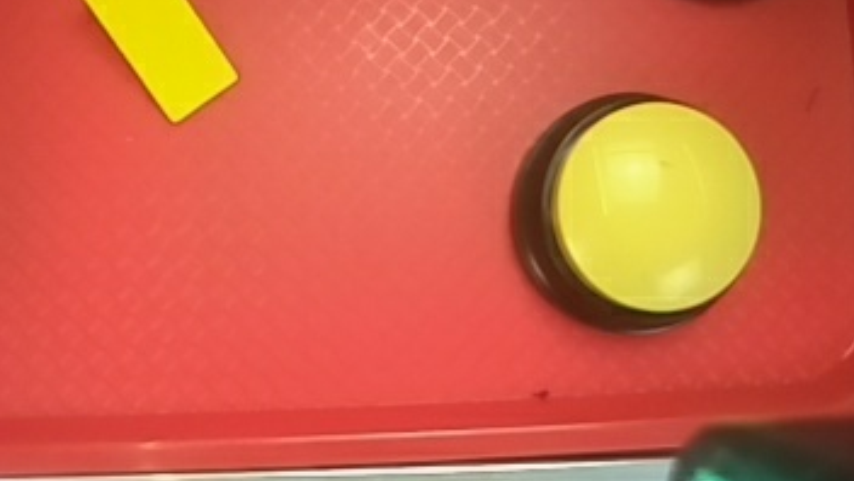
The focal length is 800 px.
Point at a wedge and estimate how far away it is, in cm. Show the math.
Position in the image: (151, 23)
Endpoints: (116, 50), (188, 0)
Apparent size = sqrt((188 - 116)^2 + (50 - 0)^2) = 88 px
Physical size: about 3.1 cm
Depth = focal length * physical size / apparent size = 800 * 3.1 / 88 = 28.2 cm
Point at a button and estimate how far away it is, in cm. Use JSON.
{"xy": [648, 207], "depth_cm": 26.1}
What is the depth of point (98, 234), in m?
0.293
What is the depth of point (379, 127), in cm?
29.7
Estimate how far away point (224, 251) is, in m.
0.293
